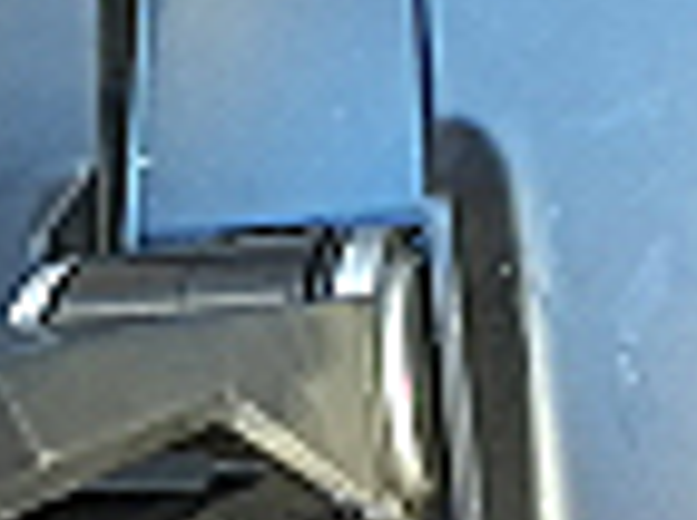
Comparing pixel x=672, y=318 with pixel x=93, y=14, the nearer to the camera is pixel x=672, y=318.
How much farther pixel x=328, y=181 is than pixel x=407, y=505 from the camera: 9.2 centimetres.
The distance between the lens and pixel x=407, y=122 is 44.4 centimetres.
In this image, the depth of pixel x=466, y=112 is roughly 41.2 centimetres.
From the lens, pixel x=623, y=269 is about 38.8 centimetres away.
Pixel x=328, y=181 and pixel x=623, y=269 are 15.7 centimetres apart.
The Euclidean distance from pixel x=672, y=318 to pixel x=407, y=505 measures 14.0 centimetres.
